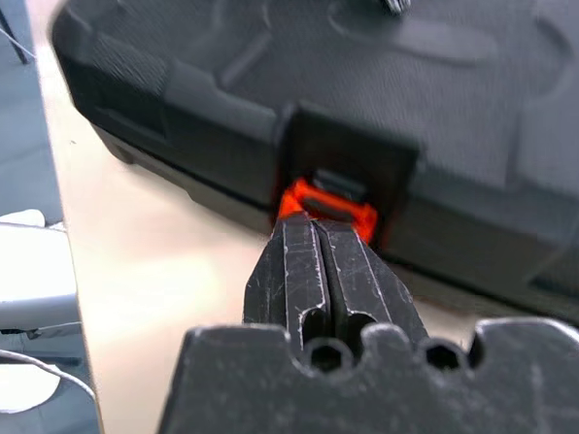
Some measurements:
From the surface at (531,298), how far is the orange latch at (325,205)?

My estimate is 6.1cm.

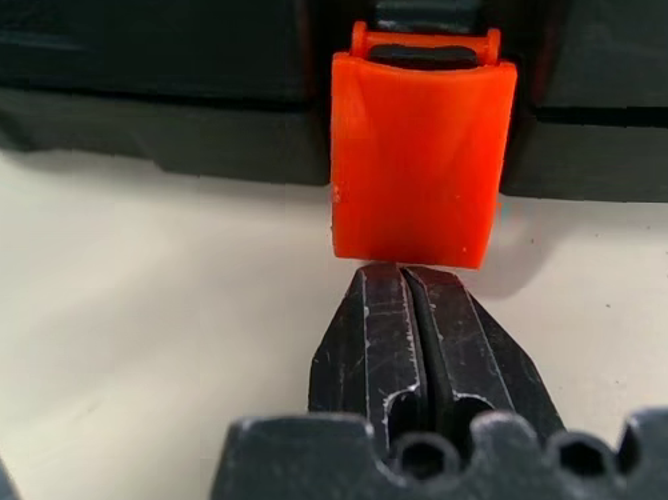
From the small orange latch at (414,160), how far is the surface at (660,308)?

My estimate is 6.3cm.

